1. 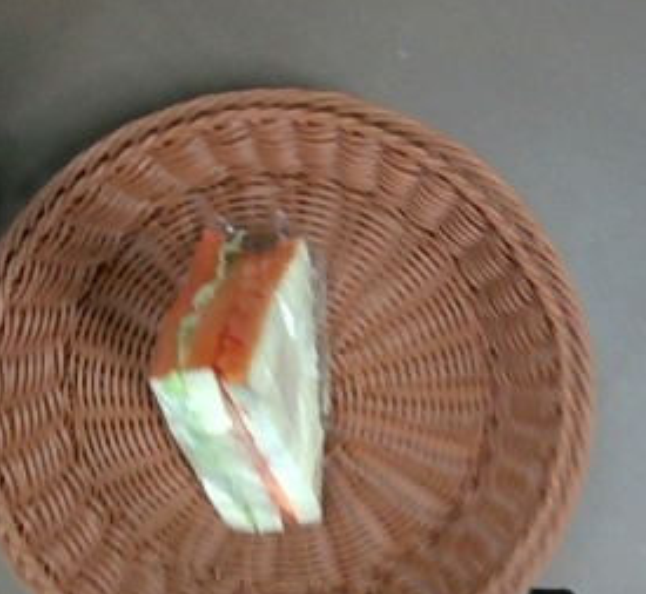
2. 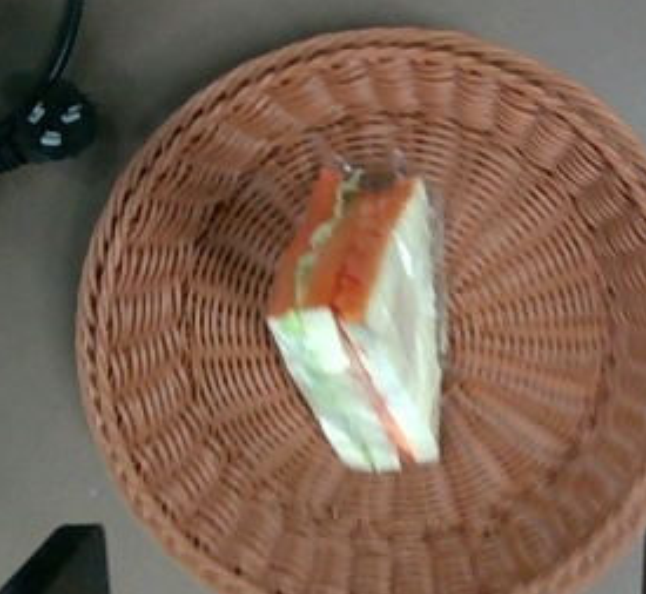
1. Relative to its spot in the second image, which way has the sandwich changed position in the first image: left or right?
Left
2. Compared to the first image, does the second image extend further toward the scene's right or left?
Left
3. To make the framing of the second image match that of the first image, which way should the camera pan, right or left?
Right
